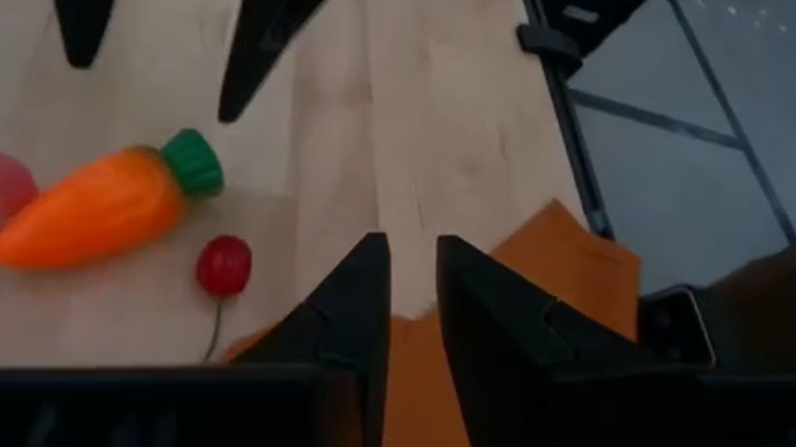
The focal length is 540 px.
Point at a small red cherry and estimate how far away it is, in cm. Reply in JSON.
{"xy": [223, 265], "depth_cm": 23.3}
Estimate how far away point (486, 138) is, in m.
0.362
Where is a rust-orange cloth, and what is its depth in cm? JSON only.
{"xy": [574, 265], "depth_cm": 32.1}
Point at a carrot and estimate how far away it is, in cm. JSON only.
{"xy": [113, 208], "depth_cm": 21.2}
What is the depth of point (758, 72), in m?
2.431
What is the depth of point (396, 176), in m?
0.317
